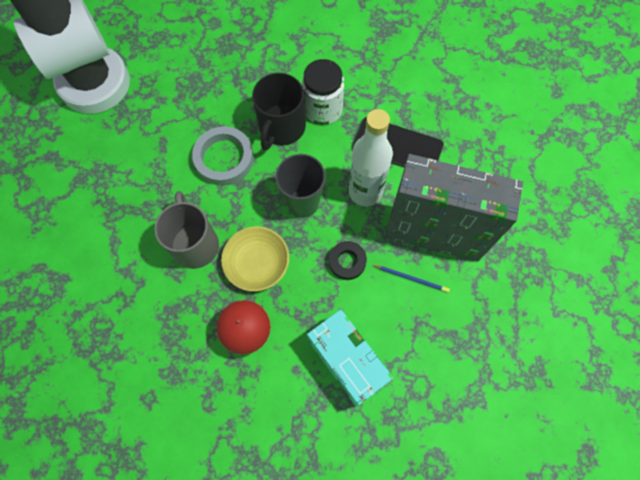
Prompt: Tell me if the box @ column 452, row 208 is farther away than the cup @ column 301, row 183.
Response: No.

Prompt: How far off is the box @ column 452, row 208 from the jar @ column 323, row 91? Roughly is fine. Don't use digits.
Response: Thirty-one centimetres.

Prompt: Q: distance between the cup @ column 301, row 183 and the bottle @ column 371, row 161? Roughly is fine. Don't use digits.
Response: Seventeen centimetres.

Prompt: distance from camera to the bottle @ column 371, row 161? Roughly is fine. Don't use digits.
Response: Seventy-seven centimetres.

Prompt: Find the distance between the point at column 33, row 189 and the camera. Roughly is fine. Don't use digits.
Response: Ninety-three centimetres.

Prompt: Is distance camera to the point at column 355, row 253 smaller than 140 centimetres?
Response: Yes.

